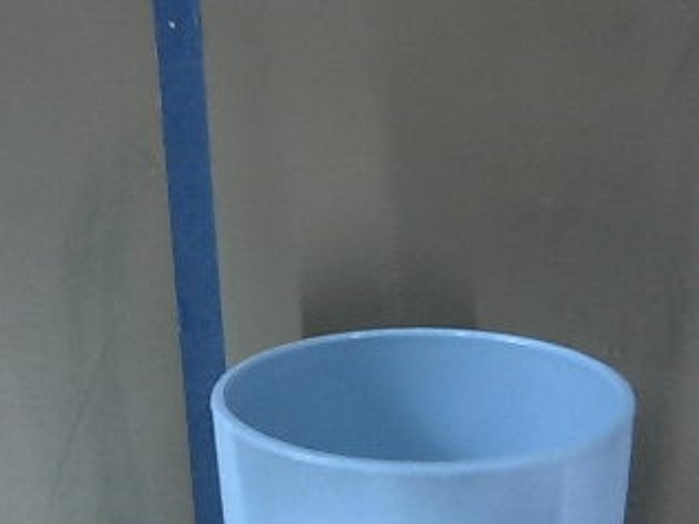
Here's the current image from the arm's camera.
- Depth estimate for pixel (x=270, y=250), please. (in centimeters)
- 23.1 cm, roughly.
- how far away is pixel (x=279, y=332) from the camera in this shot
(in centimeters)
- Looks like 23.3 cm.
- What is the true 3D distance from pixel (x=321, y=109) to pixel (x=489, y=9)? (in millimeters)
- Close to 43 mm.
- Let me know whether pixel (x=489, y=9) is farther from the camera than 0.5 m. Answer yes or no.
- No
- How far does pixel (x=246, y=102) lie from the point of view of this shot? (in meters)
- It's roughly 0.227 m from the lens.
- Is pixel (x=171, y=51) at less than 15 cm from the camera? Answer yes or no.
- No
